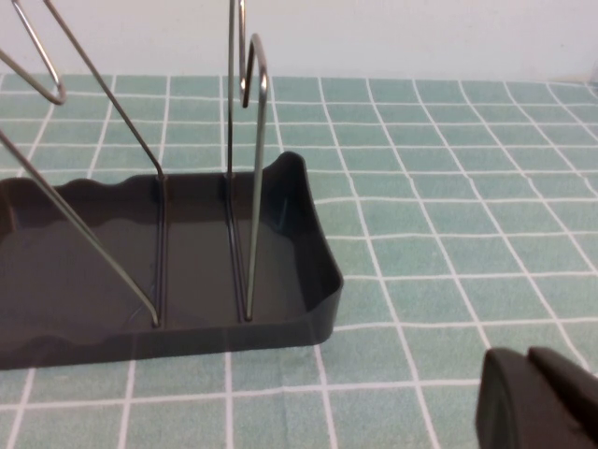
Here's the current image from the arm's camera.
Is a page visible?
Nope.
Locate a rack and estimate the distance from the camera (mm).
[169, 271], 368 mm
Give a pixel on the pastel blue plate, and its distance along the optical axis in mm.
I can't tell, because I don't see any pastel blue plate.
